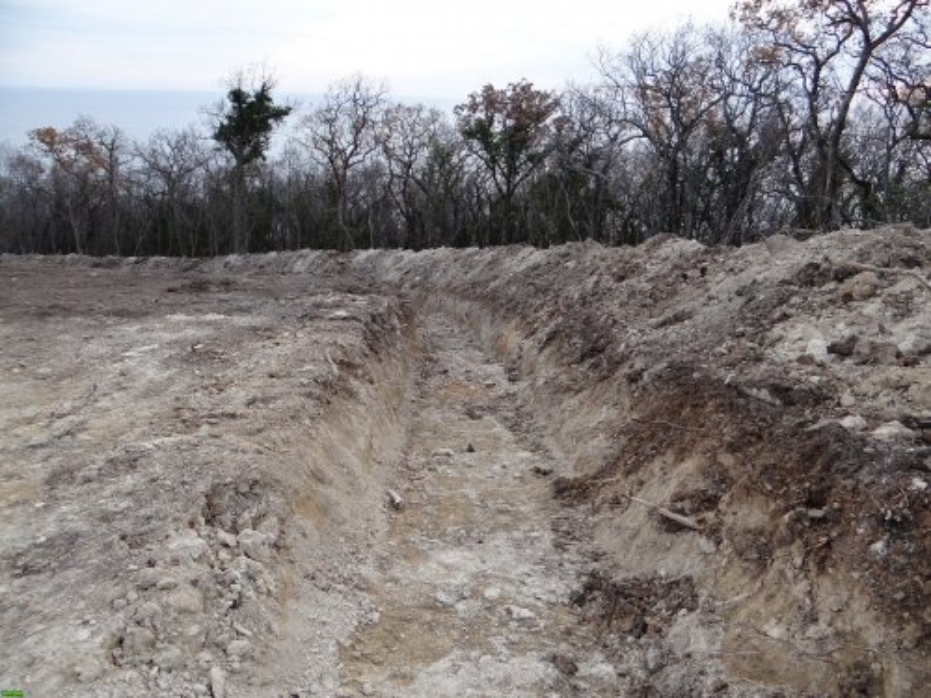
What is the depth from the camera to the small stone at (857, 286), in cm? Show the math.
Edge pixels: (839, 295), (879, 279)
Actual size across the view ≈ 43.2 cm
Size in pixels = √((879 - 839)² + (295 - 279)²) = 43 px
Focal length ≈ 700 px
Distance = focal length × actual size / size in pixels = 700 × 43.2 / 43 = 703.3 cm
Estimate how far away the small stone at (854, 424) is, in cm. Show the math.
Edge pixels: (838, 421), (866, 424)
Actual size across the view ≈ 20.3 cm
Size in pixels = √((866 - 838)² + (424 - 421)²) = 28 px
Distance = focal length × actual size / size in pixels = 700 × 20.3 / 28 = 507.5 cm
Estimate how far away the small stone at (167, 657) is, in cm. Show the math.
Edge pixels: (153, 658), (185, 658)
Actual size across the view ≈ 17.7 cm
Size in pixels = 185 - 153 = 32 px
Distance = focal length × actual size / size in pixels = 700 × 17.7 / 32 = 387.2 cm
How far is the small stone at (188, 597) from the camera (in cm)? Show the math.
Edge pixels: (167, 600), (204, 600)
Actual size across the view ≈ 22.3 cm
Size in pixels = 204 - 167 = 37 px
Distance = focal length × actual size / size in pixels = 700 × 22.3 / 37 = 421.9 cm
